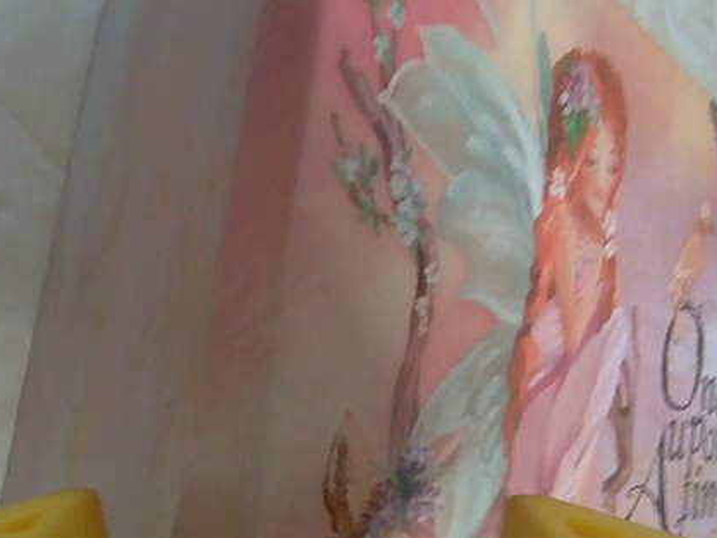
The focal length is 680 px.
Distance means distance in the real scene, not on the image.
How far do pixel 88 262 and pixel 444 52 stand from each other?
77 millimetres

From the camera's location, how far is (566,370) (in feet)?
0.440

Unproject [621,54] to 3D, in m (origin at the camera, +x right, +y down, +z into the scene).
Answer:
(0.055, -0.045, 0.149)

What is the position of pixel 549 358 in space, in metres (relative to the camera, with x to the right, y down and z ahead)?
(0.035, 0.017, 0.130)

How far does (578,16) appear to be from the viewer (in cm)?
13.6

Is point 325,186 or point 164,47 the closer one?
point 325,186

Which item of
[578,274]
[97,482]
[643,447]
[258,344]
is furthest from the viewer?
[643,447]

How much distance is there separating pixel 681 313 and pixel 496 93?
0.091 metres

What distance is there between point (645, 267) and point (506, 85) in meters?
0.064

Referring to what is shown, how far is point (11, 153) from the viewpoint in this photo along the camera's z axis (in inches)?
5.47

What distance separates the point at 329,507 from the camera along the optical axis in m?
0.090

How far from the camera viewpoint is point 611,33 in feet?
0.477

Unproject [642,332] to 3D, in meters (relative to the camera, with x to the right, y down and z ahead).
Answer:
(0.064, 0.014, 0.158)

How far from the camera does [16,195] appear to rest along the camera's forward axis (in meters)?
0.140

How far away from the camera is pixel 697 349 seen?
0.182 meters

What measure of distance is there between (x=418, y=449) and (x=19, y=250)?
0.314 feet

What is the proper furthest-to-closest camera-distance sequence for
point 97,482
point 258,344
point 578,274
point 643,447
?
point 643,447 → point 578,274 → point 97,482 → point 258,344

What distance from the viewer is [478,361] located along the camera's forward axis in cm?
11.4

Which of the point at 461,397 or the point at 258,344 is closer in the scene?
the point at 258,344

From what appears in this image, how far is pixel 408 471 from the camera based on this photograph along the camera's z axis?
102 millimetres

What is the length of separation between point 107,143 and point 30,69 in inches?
1.08

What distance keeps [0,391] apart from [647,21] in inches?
13.83

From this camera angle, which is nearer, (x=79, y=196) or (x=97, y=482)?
(x=97, y=482)
